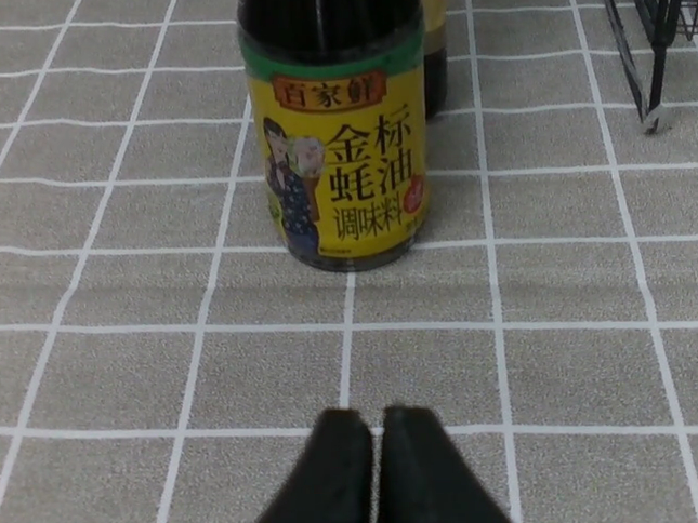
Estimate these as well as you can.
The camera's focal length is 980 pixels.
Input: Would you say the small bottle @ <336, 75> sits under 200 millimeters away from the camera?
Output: no
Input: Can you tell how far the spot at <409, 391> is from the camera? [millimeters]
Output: 285
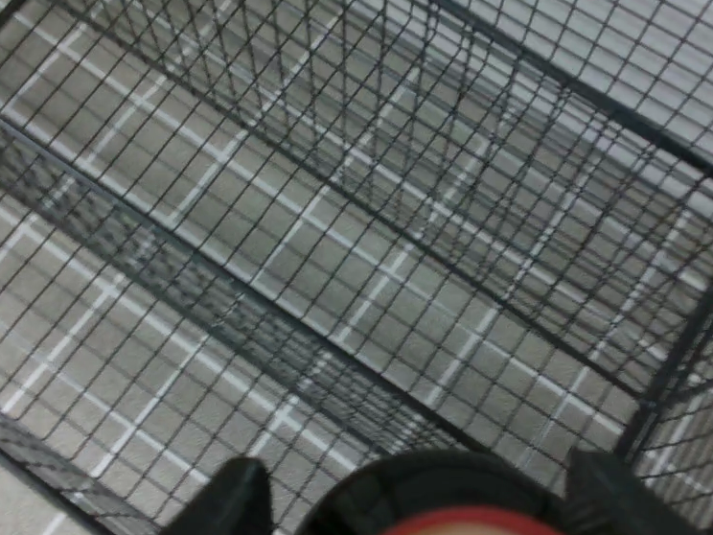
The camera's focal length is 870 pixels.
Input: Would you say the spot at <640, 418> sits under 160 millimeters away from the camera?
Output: no
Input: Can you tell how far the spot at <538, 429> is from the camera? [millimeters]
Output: 381
